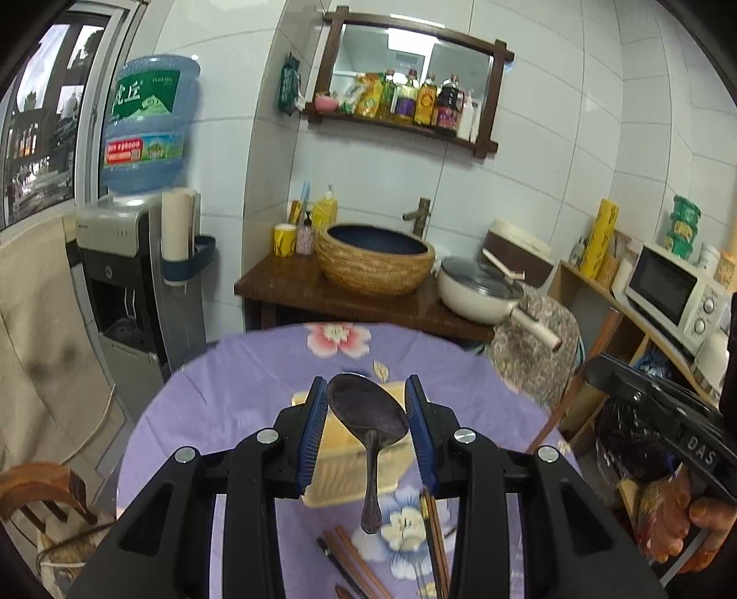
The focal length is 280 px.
Query: Measure the straight-line distance from the wooden counter at 295,286 to the dark metal spoon at 368,423. I need it in cm. Digits only.
Result: 74.4
Query: Measure the straight-line distance from the white lidded pan at 484,290 to the woven basin at 376,257. I need it in cm. Digits only.
Result: 31.1
Query: Measure the straight-line distance from the cream plastic tray at 336,479 to the purple flowered tablecloth at 240,396. I need it in cm. Digits only.
Result: 23.8
Query: Measure the straight-line distance from the surface at 559,357 to the surface at 424,190. I need it in cm. Digits only.
Result: 81.8
